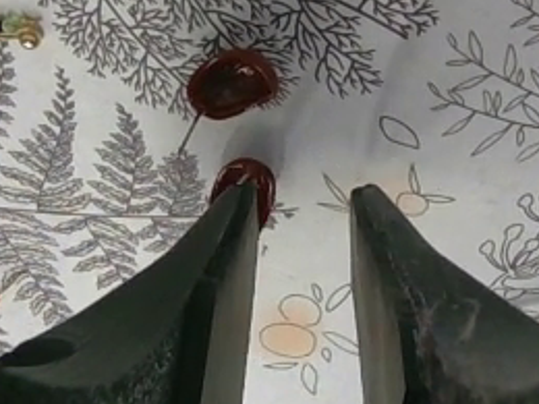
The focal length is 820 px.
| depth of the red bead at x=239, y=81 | 0.144 meters. |
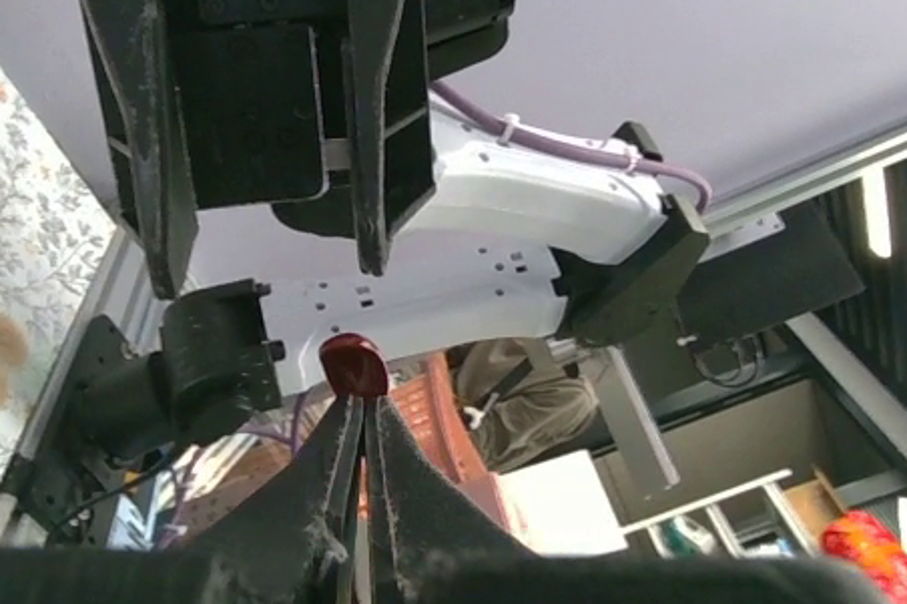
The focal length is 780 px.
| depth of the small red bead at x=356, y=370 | 0.141 meters. |
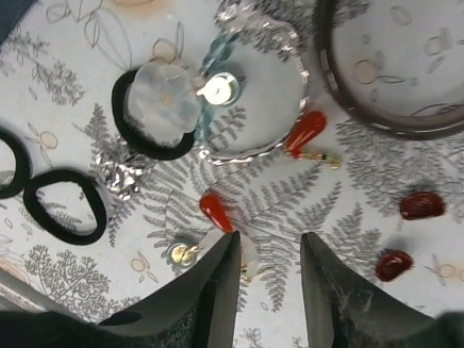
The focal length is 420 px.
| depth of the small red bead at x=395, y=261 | 0.182 meters. |
